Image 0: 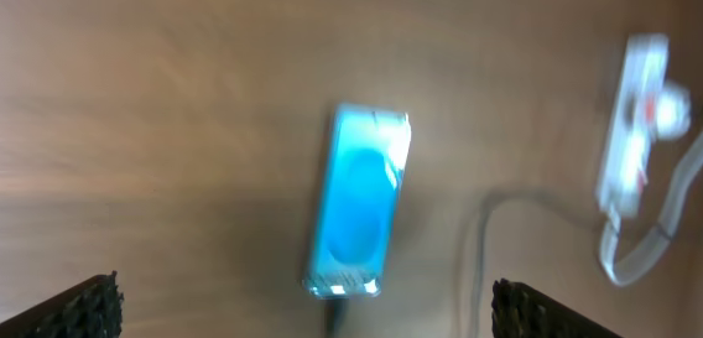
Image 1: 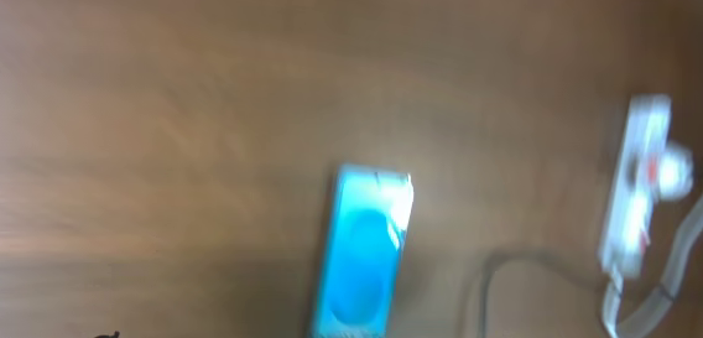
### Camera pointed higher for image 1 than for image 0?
yes

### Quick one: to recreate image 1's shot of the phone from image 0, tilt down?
no

